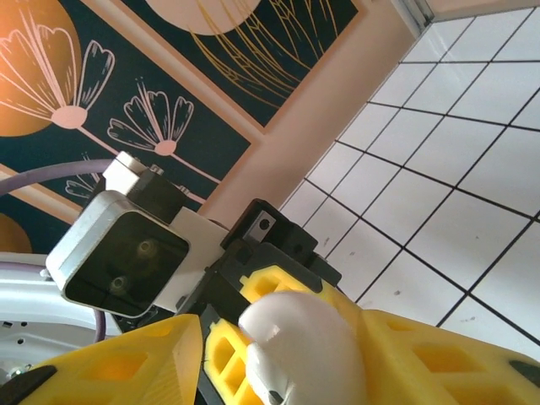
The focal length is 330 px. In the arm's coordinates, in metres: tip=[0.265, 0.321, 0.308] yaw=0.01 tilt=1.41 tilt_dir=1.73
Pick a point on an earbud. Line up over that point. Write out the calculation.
Earbud: at (305, 356)
Spot straight below the gripper: (277, 329)
Error right in the image ~ 0.011 m
Error up in the image ~ -0.012 m
Image right, in the arm's axes = (cos(yaw), sin(yaw)) = (cos(0.01), sin(0.01)) = (1.000, 0.010)
Image up, in the arm's axes = (-sin(yaw), cos(yaw)) = (-0.010, 1.000)
Move = error right * image right + error up * image up = 0.011 * (1.000, 0.010) + (-0.012) * (-0.010, 1.000) = (0.011, -0.012) m
Goal = tip + move = (0.265, 0.321) + (0.011, -0.012) = (0.276, 0.309) m
Length of the move = sqrt(0.011**2 + (-0.012)**2) = 0.016 m
Lined up already (within 0.02 m)? 0.016 < 0.02, so yes
